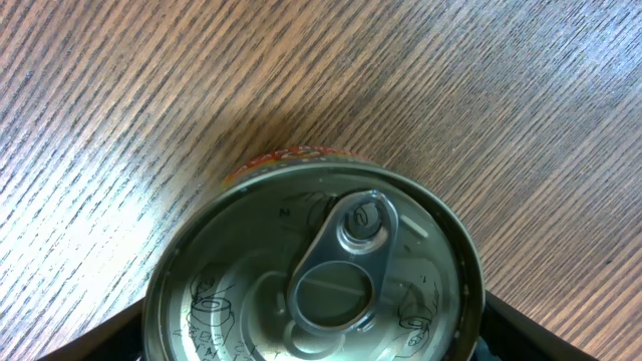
Which is closest to the camera between point [523, 288] and point [402, 35]? Reply in plain English.
Answer: I'd say point [402, 35].
Is the separation between point [317, 124] and the camera under 20cm?
Answer: yes
Would point [604, 70] be farther from the viewpoint than point [358, 257]?
Answer: yes
How far away from the viewer does point [177, 43] sit? Reply in plain English.
Answer: Point [177, 43] sits about 8.5cm away.
Tell me how far into the scene point [148, 272] sits, measured from the camera. Reply in plain English.
Answer: 9.9cm.
